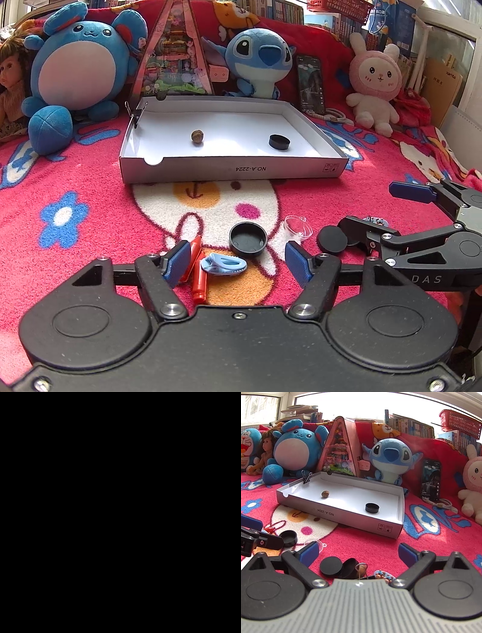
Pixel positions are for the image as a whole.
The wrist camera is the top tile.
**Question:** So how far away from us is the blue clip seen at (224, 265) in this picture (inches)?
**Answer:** approximately 6.4 inches

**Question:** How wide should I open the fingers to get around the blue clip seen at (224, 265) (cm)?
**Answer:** approximately 1.6 centimetres

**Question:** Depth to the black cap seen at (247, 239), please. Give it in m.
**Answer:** approximately 0.199 metres

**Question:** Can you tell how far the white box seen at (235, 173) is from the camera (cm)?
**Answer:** approximately 25.9 centimetres

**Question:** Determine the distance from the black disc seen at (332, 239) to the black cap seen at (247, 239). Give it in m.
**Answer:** approximately 0.089 metres

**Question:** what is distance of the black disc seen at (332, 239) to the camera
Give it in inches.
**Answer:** approximately 8.3 inches

